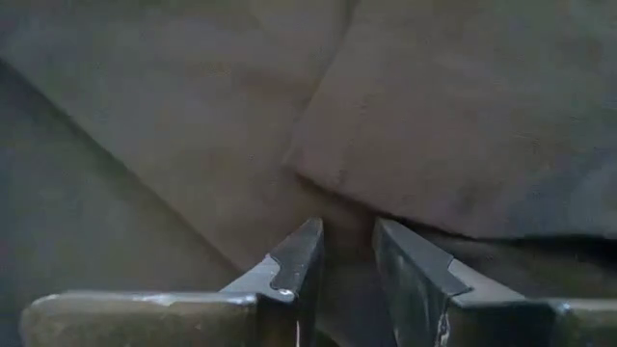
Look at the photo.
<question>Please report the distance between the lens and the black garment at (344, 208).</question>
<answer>Around 11.6 cm.</answer>
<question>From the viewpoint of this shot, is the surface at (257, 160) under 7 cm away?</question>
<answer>No.</answer>
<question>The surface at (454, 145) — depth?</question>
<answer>Around 11.0 cm.</answer>
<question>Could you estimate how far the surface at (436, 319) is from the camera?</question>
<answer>Around 6.0 cm.</answer>
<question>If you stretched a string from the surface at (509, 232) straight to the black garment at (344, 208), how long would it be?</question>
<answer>Around 5.5 cm.</answer>
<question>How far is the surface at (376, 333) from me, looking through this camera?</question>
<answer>Around 10.6 cm.</answer>
